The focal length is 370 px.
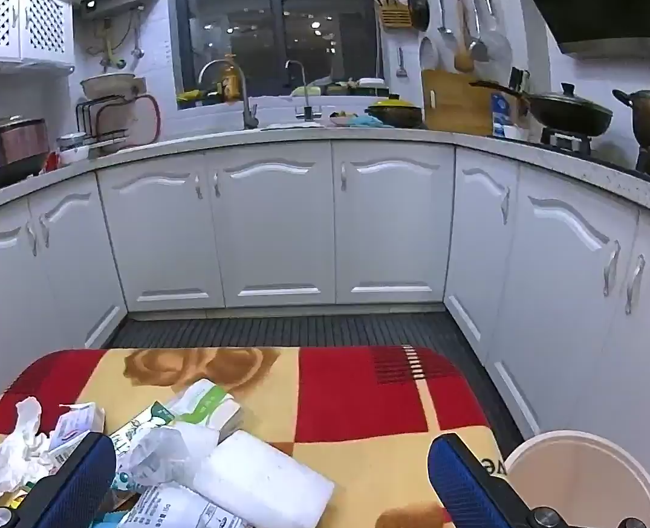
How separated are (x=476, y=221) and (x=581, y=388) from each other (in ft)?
2.265

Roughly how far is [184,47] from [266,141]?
100.4 cm

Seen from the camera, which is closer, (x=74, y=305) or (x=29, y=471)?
(x=29, y=471)

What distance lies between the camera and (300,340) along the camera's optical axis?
137.7cm

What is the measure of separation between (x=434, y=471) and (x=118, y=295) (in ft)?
5.289

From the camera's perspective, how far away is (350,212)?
4.606ft

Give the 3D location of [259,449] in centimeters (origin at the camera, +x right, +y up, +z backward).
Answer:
(-4.5, -13.3, -24.3)

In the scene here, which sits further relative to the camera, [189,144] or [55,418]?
[189,144]

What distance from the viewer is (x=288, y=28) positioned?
1.729m

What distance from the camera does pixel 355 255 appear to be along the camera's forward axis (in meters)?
1.469

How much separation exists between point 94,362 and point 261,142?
105.0cm

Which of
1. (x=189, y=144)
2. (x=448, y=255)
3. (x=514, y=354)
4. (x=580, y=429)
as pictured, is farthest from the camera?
(x=448, y=255)

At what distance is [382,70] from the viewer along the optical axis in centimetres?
176.8

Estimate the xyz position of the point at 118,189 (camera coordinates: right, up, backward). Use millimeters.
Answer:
(-792, 324, -1298)

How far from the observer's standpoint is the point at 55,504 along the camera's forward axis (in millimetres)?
53

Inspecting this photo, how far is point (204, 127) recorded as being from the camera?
1749 millimetres

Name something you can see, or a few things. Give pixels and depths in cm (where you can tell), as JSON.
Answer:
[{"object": "white block", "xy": [263, 486], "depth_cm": 20.9}, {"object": "bin", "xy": [584, 483]}, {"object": "cloth-covered worktop", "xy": [360, 399], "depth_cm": 36.0}]

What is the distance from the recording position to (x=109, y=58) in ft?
5.036
